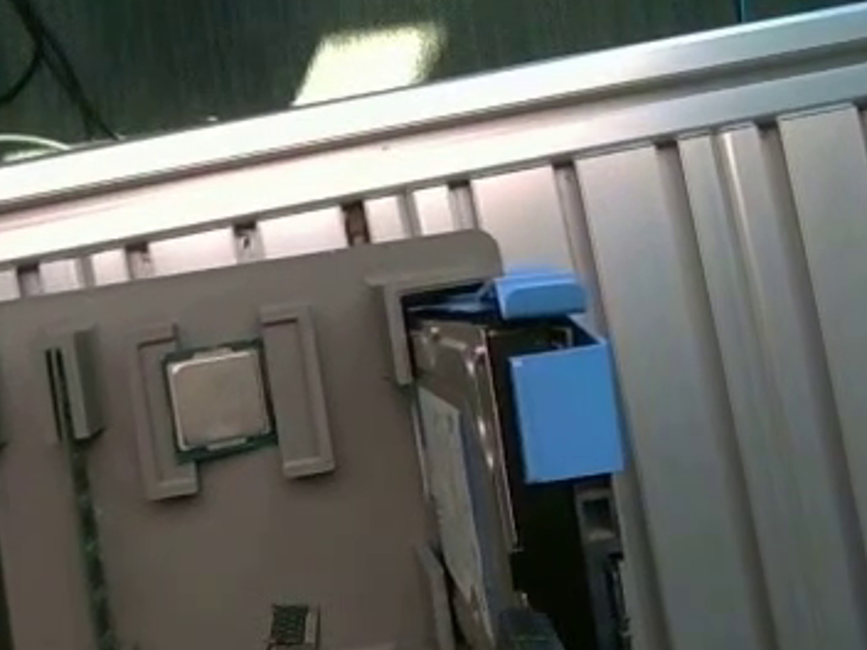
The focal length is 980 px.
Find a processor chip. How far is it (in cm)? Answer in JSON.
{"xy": [220, 397], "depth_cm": 33.7}
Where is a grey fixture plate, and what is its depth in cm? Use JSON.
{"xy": [210, 582], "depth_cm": 34.3}
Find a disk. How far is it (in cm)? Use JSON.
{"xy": [557, 409], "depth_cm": 19.8}
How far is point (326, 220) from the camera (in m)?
0.358
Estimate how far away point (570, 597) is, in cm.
20.0
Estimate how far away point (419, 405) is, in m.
0.338
